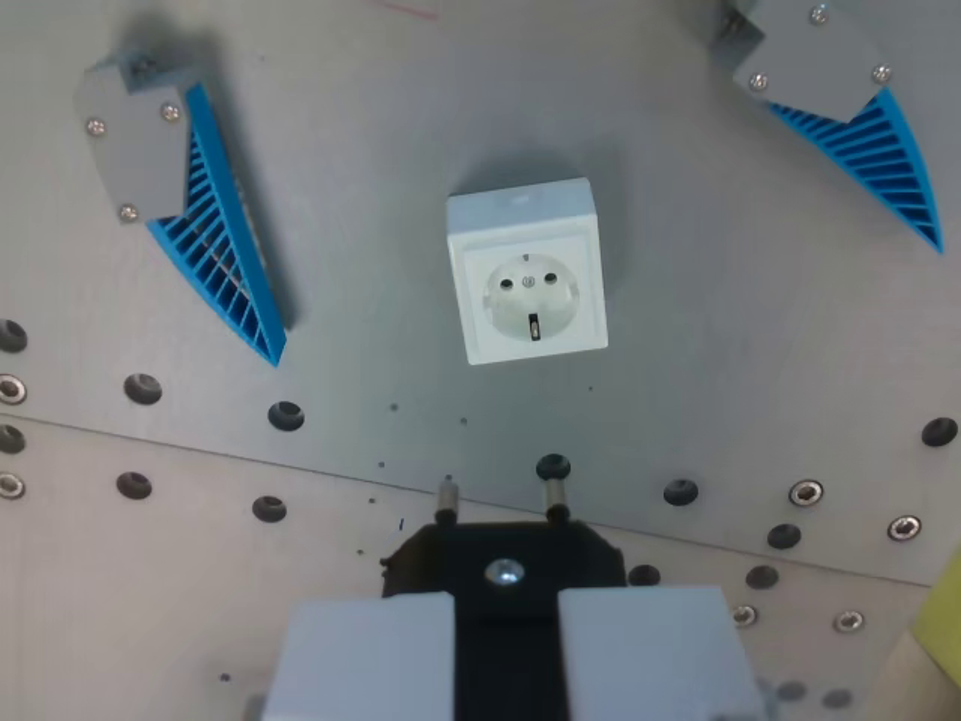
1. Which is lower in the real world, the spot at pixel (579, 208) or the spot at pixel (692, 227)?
spot at pixel (692, 227)
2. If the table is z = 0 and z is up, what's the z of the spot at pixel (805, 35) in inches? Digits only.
1.3
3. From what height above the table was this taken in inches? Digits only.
15.4
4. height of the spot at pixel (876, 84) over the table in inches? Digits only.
1.3
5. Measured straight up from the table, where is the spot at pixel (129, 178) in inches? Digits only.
1.4
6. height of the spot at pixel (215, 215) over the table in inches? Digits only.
0.9
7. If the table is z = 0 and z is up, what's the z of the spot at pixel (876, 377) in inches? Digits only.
0.0
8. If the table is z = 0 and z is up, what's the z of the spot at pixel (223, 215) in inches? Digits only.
1.2
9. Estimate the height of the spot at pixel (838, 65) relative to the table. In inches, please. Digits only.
1.3
